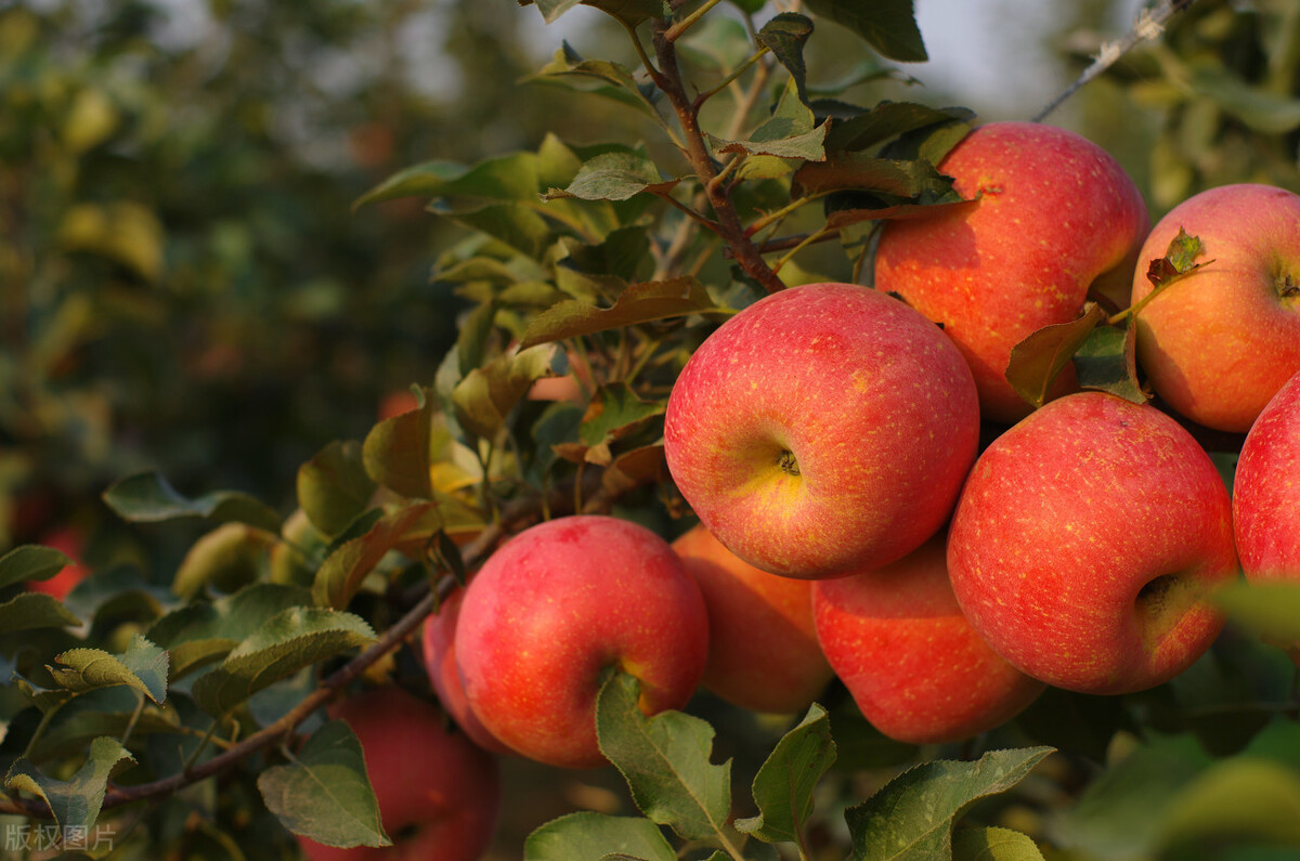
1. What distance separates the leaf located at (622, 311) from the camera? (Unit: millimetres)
393
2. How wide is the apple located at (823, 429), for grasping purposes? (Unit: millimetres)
82
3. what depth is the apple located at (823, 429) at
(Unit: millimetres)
346
